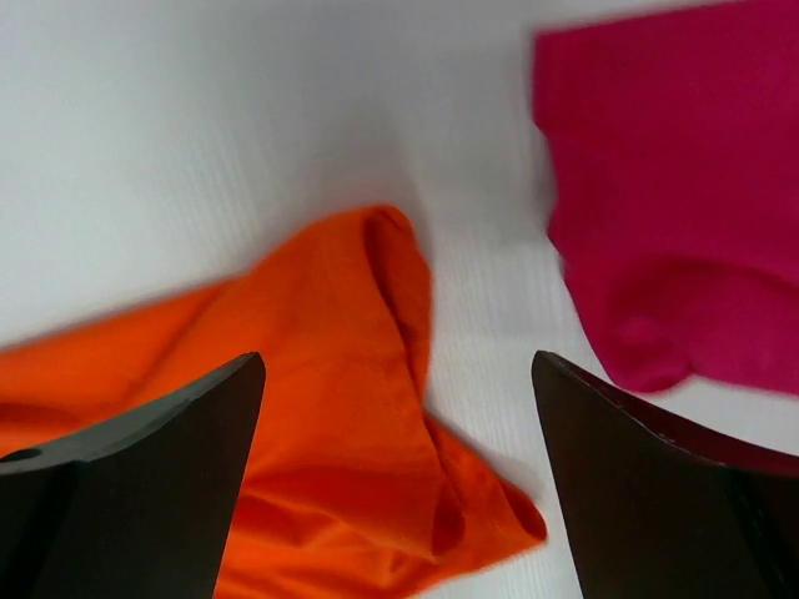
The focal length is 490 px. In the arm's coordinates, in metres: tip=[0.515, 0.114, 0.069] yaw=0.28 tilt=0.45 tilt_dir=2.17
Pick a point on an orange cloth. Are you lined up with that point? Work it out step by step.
Orange cloth: pixel (365, 502)
Spot straight below the gripper: (416, 296)
Gap right in the picture: about -0.023 m
Gap up in the picture: about -0.105 m
Picture right, in the arm's axes = (cos(yaw), sin(yaw)) = (cos(0.28), sin(0.28)) = (0.961, 0.276)
Picture up, in the arm's axes = (-sin(yaw), cos(yaw)) = (-0.276, 0.961)
Move = gap right * picture right + gap up * picture up = -0.023 * (0.961, 0.276) + (-0.105) * (-0.276, 0.961) = (0.007, -0.107) m
Target = tip + move = (0.515, 0.114) + (0.007, -0.107) = (0.522, 0.007) m
Distance to move = sqrt(0.007^2 + (-0.107)^2) = 0.107 m
Lined up (within 0.02 m)? 0.107 >= 0.02, so no
